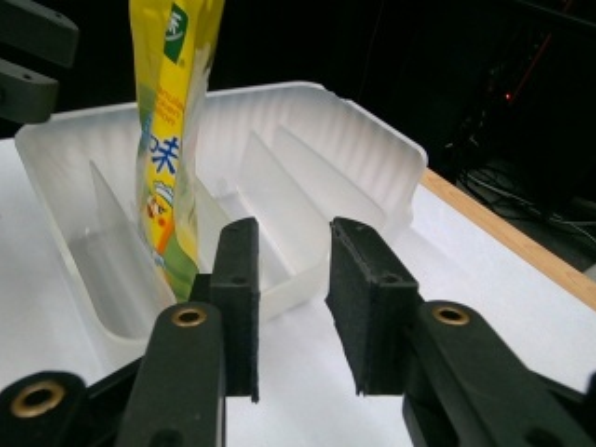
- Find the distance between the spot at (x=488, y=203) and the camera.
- Roughly 172.0 centimeters
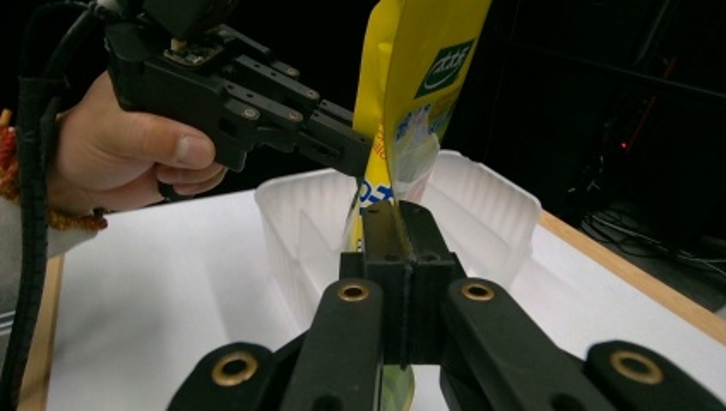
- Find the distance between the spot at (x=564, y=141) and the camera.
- Roughly 145.5 centimeters
